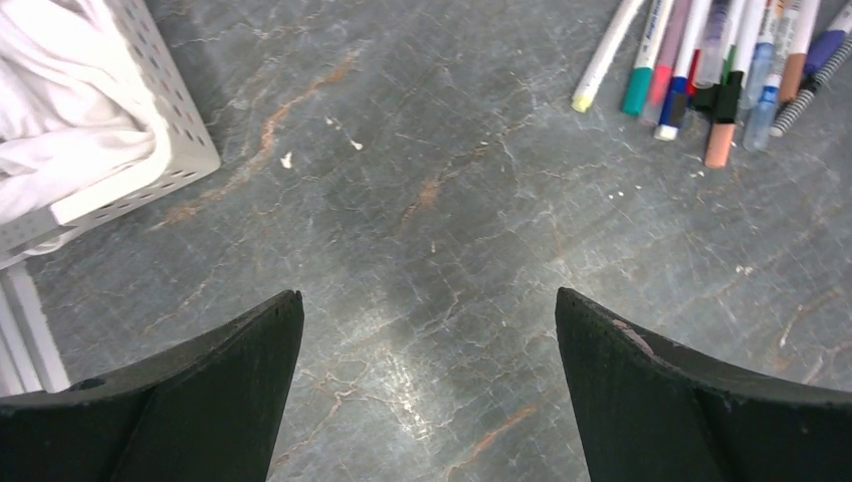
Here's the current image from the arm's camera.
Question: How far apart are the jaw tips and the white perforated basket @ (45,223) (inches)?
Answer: 7.5 in

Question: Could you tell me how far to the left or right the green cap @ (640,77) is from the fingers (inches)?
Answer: 5.6 in right

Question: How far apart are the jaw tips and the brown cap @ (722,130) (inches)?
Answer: 10.5 in

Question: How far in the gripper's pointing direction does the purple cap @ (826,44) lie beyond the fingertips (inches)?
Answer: 8.5 in

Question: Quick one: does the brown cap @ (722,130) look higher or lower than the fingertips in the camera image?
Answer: higher

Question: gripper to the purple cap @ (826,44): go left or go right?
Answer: right

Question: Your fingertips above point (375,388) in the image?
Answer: yes

